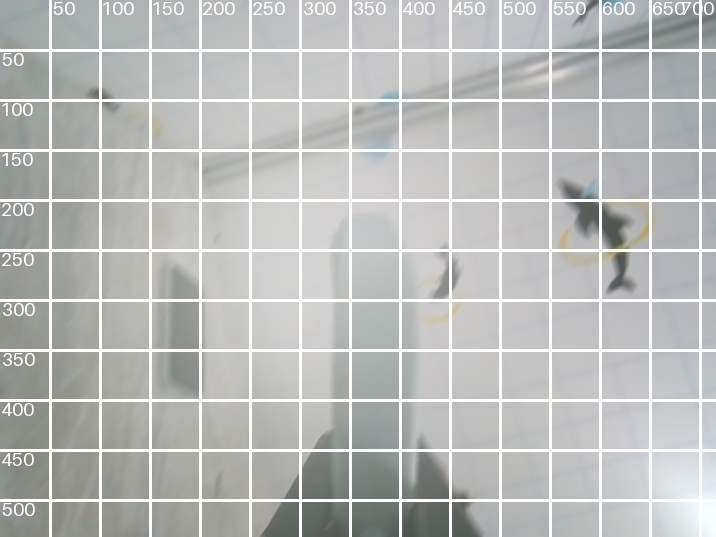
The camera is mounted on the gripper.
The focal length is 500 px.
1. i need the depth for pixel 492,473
28.6 in
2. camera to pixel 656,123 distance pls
29.0 in
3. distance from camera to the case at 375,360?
2.7 in
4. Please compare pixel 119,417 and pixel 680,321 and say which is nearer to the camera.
Pixel 119,417
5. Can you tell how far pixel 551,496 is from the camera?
28.0 in
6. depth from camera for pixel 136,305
19.9 in
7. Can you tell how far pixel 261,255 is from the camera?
31.9 in
